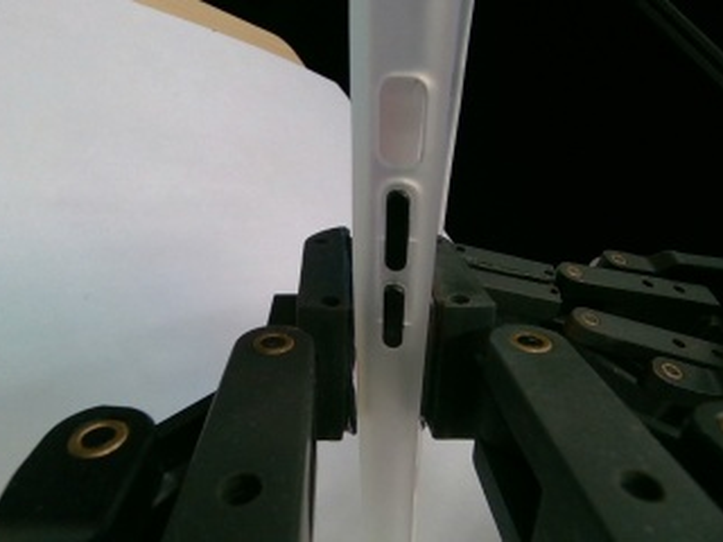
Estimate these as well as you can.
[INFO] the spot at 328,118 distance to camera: 48.1 cm
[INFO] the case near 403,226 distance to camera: 7.3 cm
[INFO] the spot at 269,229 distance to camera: 30.3 cm
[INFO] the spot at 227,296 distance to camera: 24.3 cm
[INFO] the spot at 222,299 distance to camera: 24.0 cm
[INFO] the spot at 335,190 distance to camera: 39.8 cm
